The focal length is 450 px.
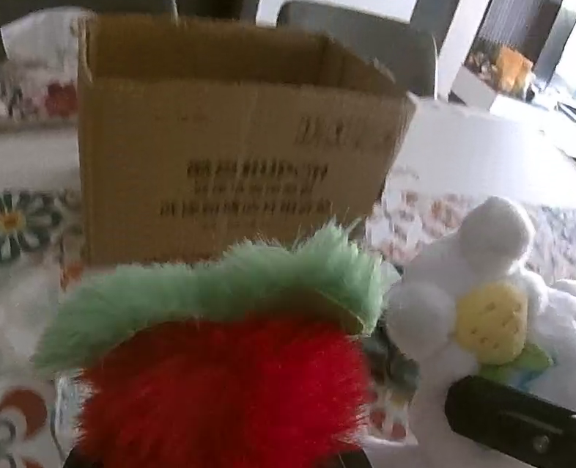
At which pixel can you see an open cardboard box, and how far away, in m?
(237, 146), 0.288 m

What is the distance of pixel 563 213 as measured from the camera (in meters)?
0.66

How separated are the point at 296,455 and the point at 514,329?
0.09 m

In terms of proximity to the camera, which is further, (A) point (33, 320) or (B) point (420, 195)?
(B) point (420, 195)

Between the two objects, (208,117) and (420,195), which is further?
(420,195)

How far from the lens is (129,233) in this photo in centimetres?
30.8

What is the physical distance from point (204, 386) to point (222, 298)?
0.056ft

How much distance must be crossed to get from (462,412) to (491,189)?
1.826 ft

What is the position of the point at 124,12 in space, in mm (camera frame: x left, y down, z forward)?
(223, -332, 574)

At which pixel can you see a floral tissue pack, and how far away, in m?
(24,87), 0.409 m

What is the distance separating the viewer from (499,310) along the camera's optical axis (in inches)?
4.96

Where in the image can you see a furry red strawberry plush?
(222,447)

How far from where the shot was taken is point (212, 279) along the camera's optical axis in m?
0.08

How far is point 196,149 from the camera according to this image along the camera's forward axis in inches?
10.95

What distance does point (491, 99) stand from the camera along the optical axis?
97.66 inches

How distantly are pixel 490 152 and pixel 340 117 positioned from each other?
0.53 metres

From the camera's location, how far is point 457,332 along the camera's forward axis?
128 mm

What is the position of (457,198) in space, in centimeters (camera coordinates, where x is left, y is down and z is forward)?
(-22.1, -5.0, 55.7)

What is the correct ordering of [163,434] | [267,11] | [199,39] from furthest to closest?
[267,11] → [199,39] → [163,434]

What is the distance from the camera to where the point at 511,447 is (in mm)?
107
